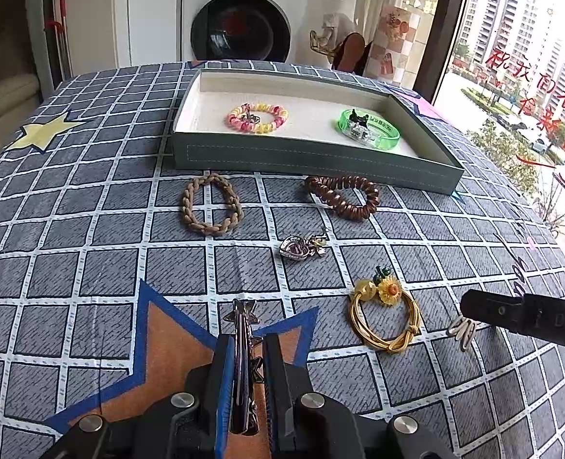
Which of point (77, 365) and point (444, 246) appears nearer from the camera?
point (77, 365)

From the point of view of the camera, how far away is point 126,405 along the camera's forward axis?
0.11m

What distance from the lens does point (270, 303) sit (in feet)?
0.54

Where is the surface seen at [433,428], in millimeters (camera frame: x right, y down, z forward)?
(89, 105, 124)

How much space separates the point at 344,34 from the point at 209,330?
1487 mm

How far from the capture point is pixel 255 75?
0.38 metres

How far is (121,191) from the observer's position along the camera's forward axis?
21.5 centimetres

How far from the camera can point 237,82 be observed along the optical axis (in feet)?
1.25

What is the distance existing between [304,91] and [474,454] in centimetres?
44.2

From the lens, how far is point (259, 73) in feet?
1.24

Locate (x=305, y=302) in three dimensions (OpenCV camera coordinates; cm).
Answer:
(1.4, 4.2, 17.0)

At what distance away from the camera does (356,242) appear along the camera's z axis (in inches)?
8.33

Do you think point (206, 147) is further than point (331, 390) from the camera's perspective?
Yes

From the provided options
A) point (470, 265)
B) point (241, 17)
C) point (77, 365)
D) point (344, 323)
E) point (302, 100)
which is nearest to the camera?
point (77, 365)

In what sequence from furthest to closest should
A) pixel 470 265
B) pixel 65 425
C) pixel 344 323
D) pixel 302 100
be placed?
pixel 302 100 → pixel 470 265 → pixel 344 323 → pixel 65 425

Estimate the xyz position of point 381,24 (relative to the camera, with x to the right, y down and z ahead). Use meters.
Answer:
(0.420, -0.834, 0.956)

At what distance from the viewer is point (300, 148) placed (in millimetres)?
241

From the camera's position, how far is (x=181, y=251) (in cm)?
17.9

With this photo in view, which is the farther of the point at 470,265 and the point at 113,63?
the point at 113,63

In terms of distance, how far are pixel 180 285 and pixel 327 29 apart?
1491 millimetres

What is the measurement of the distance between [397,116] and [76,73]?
117.4 cm

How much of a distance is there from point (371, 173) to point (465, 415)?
0.693 feet

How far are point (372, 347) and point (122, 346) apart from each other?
5.43 inches
